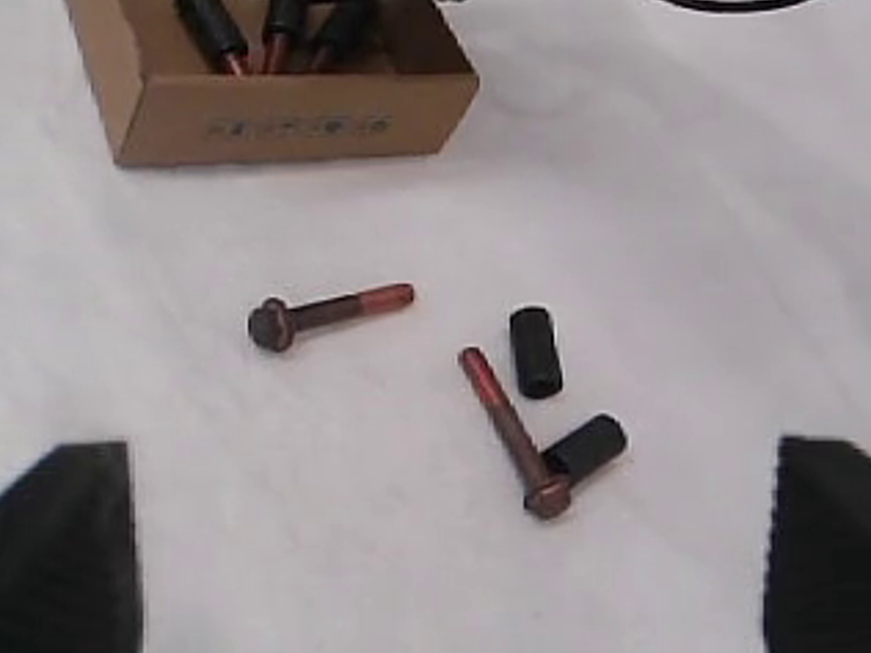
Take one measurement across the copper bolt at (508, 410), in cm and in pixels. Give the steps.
Physical size ≈ 7.3 cm
Endpoints: (482, 350), (555, 514)
Size in pixels = √((555 - 482)² + (514 - 350)²) = 180 px
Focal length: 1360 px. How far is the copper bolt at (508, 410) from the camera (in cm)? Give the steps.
Distance from the camera = focal length × physical size / size in pixels = 1360 × 7.3 / 180 = 55.2 cm
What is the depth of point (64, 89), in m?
0.563
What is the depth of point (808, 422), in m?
0.607
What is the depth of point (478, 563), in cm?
49.9
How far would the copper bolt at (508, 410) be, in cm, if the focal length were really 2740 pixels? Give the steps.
Distance from the camera = focal length × physical size / size in pixels = 2740 × 7.3 / 180 = 111.1 cm
